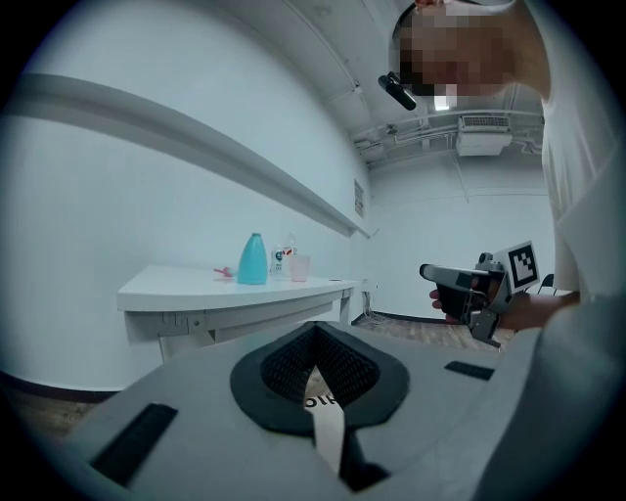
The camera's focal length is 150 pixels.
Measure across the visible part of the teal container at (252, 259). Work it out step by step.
True size ≈ 6.9 cm
Edge pixels: (241, 258), (266, 258)
Size in the image = 266 − 241 = 25 px
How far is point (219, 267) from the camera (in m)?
0.790
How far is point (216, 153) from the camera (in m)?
0.744
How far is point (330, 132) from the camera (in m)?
1.592
